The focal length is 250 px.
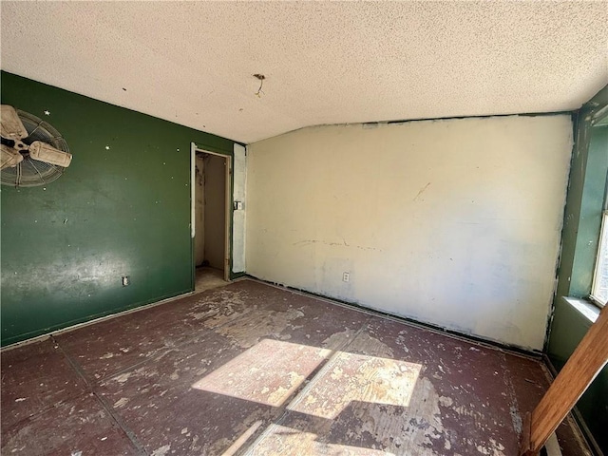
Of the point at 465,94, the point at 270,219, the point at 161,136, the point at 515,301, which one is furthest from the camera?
the point at 270,219

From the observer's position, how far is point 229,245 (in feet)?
13.2

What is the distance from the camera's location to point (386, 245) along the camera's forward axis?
3010 millimetres

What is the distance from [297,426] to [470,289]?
2131 millimetres

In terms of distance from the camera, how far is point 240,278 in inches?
166

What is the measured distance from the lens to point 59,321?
2.38 meters

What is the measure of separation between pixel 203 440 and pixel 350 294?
2.27 meters

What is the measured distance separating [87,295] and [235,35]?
279cm

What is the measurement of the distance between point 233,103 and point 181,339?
2.38m

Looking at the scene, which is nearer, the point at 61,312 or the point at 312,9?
the point at 312,9

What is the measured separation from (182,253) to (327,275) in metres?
2.00

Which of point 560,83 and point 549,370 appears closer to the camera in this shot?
point 560,83

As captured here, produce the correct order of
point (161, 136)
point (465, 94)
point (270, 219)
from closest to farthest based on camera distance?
point (465, 94) → point (161, 136) → point (270, 219)

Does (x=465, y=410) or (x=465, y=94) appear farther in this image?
(x=465, y=94)

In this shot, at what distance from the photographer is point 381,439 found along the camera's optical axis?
1.44 m

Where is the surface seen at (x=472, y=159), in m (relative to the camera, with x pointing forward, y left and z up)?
(2.49, -1.68, 0.69)

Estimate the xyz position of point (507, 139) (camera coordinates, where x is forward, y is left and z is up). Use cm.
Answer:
(234, -191, 83)

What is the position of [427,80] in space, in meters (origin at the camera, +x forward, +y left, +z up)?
(1.86, -0.92, 1.10)

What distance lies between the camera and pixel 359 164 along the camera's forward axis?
3131mm

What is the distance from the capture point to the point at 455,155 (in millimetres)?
2570

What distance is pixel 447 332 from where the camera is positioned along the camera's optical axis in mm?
2699

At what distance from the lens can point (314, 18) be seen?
1.31 metres

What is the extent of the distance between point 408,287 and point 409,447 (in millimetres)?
1722
